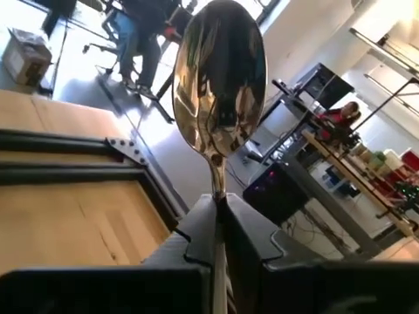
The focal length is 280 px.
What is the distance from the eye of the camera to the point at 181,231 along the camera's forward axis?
7.3 centimetres

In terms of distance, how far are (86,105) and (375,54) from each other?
4.81 meters

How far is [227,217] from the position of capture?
8.7 cm

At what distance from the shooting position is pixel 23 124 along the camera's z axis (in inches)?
15.04

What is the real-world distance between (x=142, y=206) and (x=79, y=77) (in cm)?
255.8

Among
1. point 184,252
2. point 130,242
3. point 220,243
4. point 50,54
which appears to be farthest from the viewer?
point 50,54

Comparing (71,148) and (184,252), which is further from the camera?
(71,148)

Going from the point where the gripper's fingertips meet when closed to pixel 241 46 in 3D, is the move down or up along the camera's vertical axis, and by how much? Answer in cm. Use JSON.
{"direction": "up", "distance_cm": 5.8}

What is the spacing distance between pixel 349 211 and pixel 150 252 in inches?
117.95

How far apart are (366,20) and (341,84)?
2578mm

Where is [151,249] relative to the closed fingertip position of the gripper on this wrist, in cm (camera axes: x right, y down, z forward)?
(-8.3, 10.7, 26.8)

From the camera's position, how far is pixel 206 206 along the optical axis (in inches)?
3.63

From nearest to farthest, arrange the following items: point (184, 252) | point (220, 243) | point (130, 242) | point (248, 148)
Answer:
point (184, 252)
point (220, 243)
point (130, 242)
point (248, 148)

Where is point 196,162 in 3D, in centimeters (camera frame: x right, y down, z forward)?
(-13.6, 5.0, 291.3)

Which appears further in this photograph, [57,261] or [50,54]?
[50,54]

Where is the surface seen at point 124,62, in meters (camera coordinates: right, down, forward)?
(-0.907, -1.005, 2.956)

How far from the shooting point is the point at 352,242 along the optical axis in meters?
3.00

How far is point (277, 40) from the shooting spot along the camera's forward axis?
4.99 meters

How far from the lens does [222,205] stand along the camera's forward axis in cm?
9.5

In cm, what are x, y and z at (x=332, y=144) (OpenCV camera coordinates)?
(132.2, -13.6, 313.3)

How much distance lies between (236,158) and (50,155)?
3340 mm

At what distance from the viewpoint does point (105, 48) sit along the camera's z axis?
3098 millimetres

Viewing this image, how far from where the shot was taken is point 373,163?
2760 millimetres

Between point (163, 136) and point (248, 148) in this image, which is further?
point (248, 148)

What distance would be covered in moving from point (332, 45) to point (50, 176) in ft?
19.07

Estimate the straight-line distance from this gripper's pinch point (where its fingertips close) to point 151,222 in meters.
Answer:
0.33

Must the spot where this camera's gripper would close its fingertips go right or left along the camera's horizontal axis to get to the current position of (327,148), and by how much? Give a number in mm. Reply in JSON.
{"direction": "right", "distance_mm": 1224}
